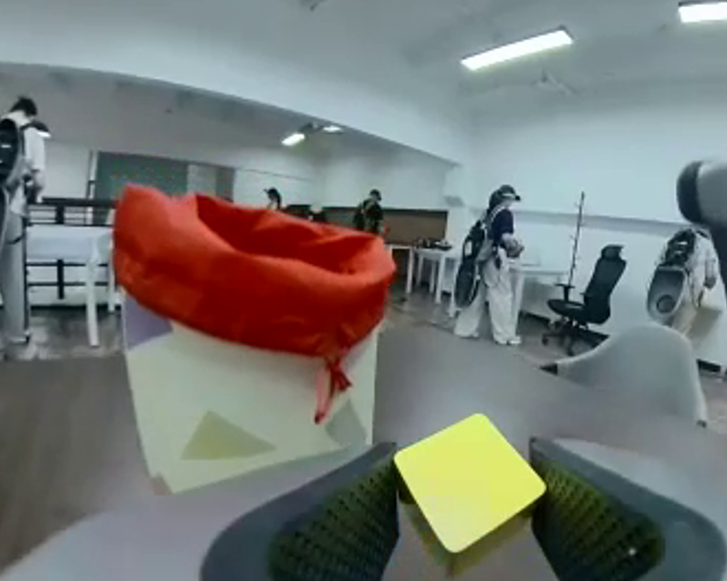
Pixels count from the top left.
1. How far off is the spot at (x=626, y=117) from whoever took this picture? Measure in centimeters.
~264.5 cm.
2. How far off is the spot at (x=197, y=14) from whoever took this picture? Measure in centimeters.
~271.6 cm.
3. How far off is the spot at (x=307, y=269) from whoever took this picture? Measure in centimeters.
~17.0 cm.
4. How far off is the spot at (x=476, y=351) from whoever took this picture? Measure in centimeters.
~65.8 cm.
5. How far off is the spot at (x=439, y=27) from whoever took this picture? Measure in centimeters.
~313.2 cm.
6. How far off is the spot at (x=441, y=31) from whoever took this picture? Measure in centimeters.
~320.8 cm.
